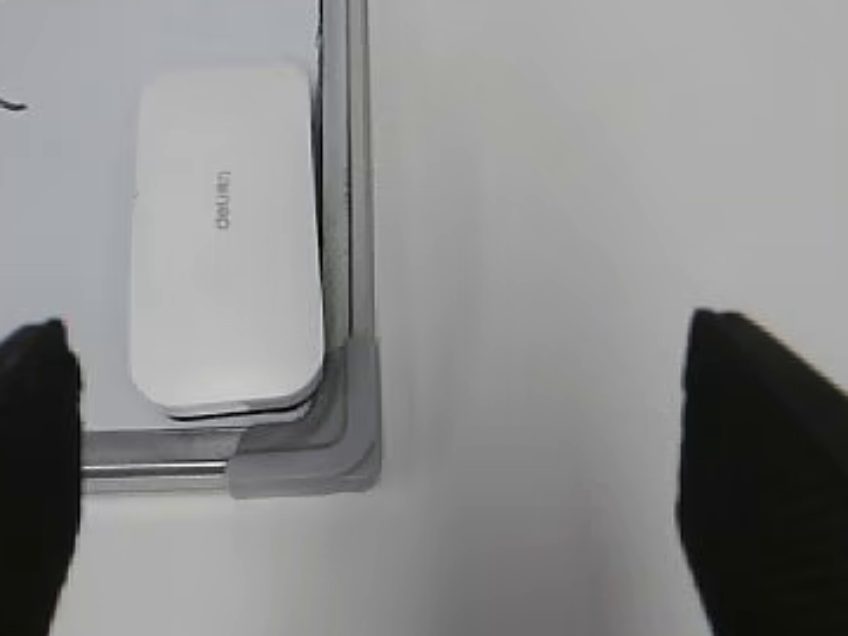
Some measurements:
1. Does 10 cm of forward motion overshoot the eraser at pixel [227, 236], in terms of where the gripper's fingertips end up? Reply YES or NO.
NO.
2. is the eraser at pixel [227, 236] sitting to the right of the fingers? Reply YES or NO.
NO.
